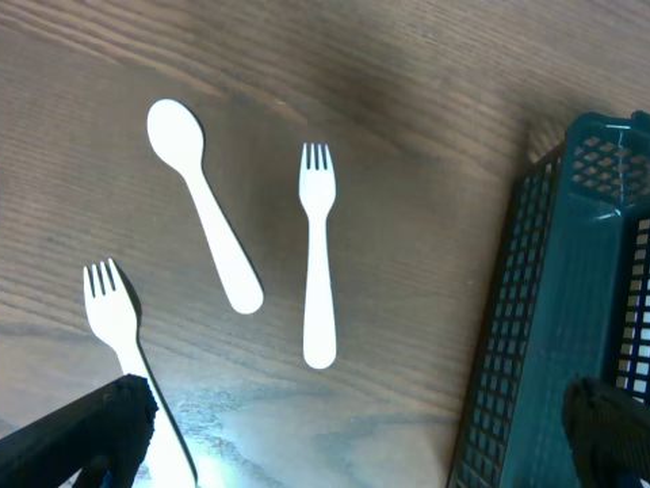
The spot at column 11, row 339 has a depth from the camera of 11.2 in.
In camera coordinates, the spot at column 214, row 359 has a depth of 11.6 in.
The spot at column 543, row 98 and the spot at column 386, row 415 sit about 11.2 in from each other.
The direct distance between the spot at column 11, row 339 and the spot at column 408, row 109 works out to 12.3 in.
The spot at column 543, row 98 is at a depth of 14.0 in.
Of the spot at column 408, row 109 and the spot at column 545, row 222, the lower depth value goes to the spot at column 545, row 222.
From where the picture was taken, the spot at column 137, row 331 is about 11.5 in away.
